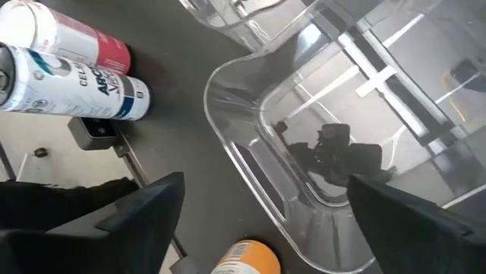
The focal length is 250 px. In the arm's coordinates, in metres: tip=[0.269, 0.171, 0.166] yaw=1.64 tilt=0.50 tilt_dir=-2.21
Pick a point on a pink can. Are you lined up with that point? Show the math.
Pink can: pixel (38, 29)
Going straight down, the gripper lands at: (314, 150)
Error right in the picture ≈ -0.239 m
Error up in the picture ≈ 0.116 m
Picture right, in the arm's axes = (cos(yaw), sin(yaw)) = (cos(1.64), sin(1.64)) = (-0.069, 0.998)
Picture up, in the arm's axes = (-sin(yaw), cos(yaw)) = (-0.998, -0.069)
Move = error right × picture right + error up × picture up = -0.239 × (-0.069, 0.998) + 0.116 × (-0.998, -0.069) = (-0.099, -0.247) m
Goal = tip + move = (0.269, 0.171) + (-0.099, -0.247) = (0.170, -0.076) m
Distance to move = √((-0.099)² + (-0.247)²) = 0.266 m
Lined up (within 0.02 m)? 0.266 ≥ 0.02, so no
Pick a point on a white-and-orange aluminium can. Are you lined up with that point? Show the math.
White-and-orange aluminium can: pixel (250, 259)
Going straight down, the gripper lands at: (314, 150)
Error right in the picture ≈ -0.052 m
Error up in the picture ≈ -0.105 m
Picture right, in the arm's axes = (cos(yaw), sin(yaw)) = (cos(1.64), sin(1.64)) = (-0.069, 0.998)
Picture up, in the arm's axes = (-sin(yaw), cos(yaw)) = (-0.998, -0.069)
Move = error right × picture right + error up × picture up = -0.052 × (-0.069, 0.998) + (-0.105) × (-0.998, -0.069) = (0.108, -0.045) m
Goal = tip + move = (0.269, 0.171) + (0.108, -0.045) = (0.377, 0.126) m
Distance to move = √(0.108² + (-0.045)²) = 0.117 m
Lined up (within 0.02 m)? 0.117 ≥ 0.02, so no
